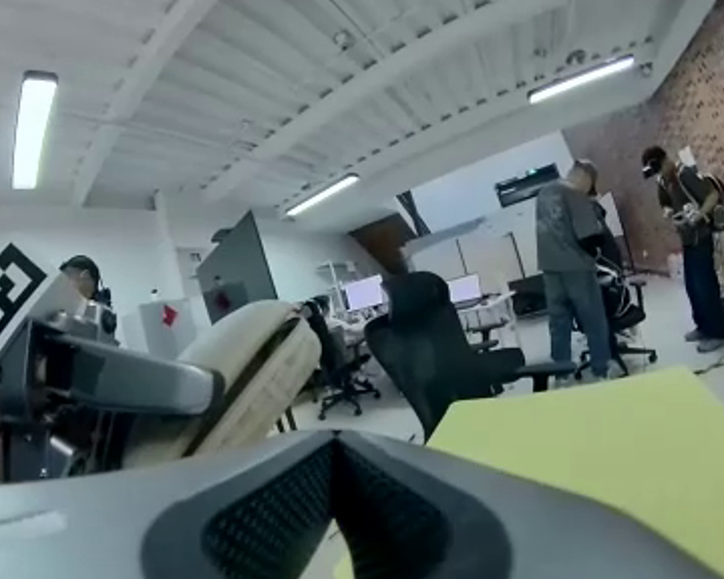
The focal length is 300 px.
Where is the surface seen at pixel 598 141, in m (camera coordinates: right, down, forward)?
(4.579, -2.799, 4.697)

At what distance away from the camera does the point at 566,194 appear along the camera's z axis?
1731 mm

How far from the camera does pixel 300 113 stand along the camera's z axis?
2610mm

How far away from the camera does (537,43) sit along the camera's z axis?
87.34 inches

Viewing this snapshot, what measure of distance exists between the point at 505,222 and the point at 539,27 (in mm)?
2964

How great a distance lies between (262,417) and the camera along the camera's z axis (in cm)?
16.3

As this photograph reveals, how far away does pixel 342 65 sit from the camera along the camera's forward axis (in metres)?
2.135

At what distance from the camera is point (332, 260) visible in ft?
17.480

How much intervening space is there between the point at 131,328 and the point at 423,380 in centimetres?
264.6

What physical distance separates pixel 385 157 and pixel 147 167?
2908mm

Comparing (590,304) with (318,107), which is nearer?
(590,304)

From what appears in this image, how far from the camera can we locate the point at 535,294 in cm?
410.0

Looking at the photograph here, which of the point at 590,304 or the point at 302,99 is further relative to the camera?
the point at 302,99

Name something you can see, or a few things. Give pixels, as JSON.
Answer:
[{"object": "glasses case", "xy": [240, 366]}]

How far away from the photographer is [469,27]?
179.9 cm

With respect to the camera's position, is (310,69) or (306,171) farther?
(306,171)

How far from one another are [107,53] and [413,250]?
15.909ft

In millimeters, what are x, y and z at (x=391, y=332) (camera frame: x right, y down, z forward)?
(102, 150, 1045)
